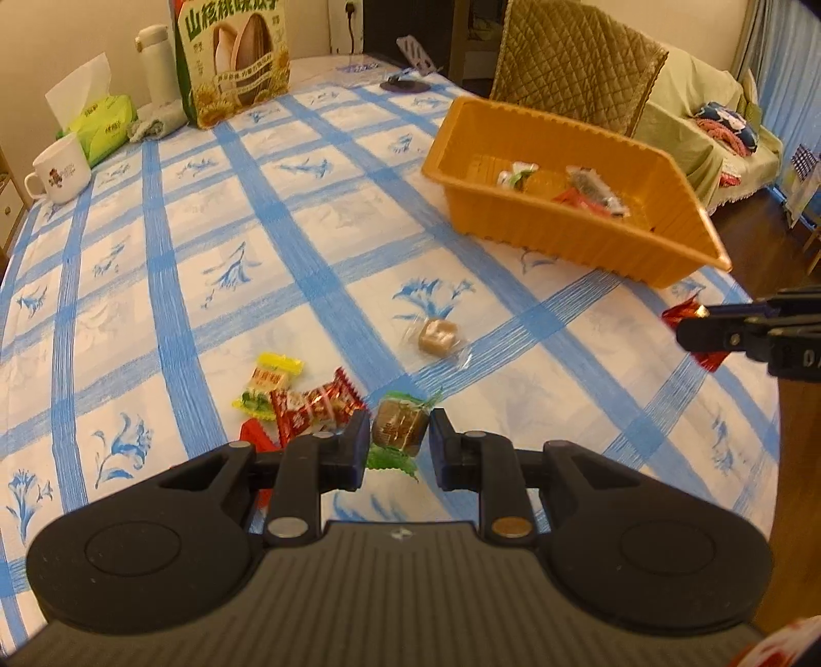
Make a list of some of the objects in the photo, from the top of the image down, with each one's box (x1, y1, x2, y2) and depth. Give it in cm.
1. quilted chair: [491, 0, 668, 136]; 68.5 cm
2. snack bag: [169, 0, 290, 129]; 42.6 cm
3. white thermos bottle: [135, 25, 181, 108]; 45.4 cm
4. orange plastic basket: [422, 97, 731, 288]; 32.0 cm
5. folded cloth: [127, 100, 188, 143]; 44.5 cm
6. clear wrapped brown candy: [418, 319, 461, 358]; 24.2 cm
7. snack bag: [232, 353, 304, 420]; 22.2 cm
8. clear wrapped brown candy: [372, 392, 435, 457]; 14.3 cm

